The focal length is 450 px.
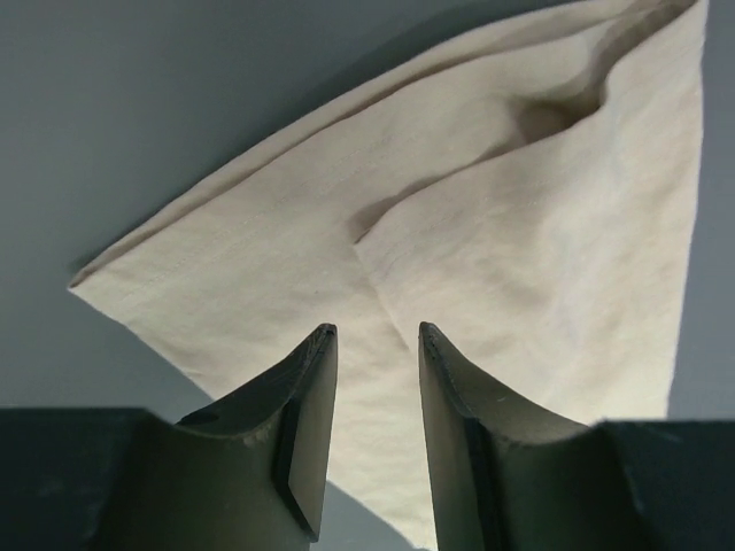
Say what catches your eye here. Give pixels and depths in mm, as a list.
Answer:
- tan t-shirt (517, 230): 195 mm

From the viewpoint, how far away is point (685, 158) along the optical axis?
203 millimetres

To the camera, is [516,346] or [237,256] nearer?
[237,256]

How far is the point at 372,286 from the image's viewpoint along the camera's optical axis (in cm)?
20.6

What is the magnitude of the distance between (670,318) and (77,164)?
0.293 m

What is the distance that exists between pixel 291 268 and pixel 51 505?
0.160 m

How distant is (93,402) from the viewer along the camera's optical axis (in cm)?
19.3

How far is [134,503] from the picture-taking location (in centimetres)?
3.3

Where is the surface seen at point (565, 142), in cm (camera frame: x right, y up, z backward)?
(7.4, 5.1, -17.2)

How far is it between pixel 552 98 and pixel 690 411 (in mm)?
302

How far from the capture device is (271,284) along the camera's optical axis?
189 millimetres

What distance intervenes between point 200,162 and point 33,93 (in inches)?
2.02

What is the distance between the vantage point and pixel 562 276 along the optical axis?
0.210 meters

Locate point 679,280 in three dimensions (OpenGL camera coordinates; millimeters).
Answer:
(163, -2, -236)

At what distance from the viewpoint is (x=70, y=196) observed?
0.154m

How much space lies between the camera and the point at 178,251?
17.0 centimetres

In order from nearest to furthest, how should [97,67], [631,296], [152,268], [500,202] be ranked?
[97,67] < [152,268] < [500,202] < [631,296]

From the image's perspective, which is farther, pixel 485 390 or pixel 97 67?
pixel 97 67
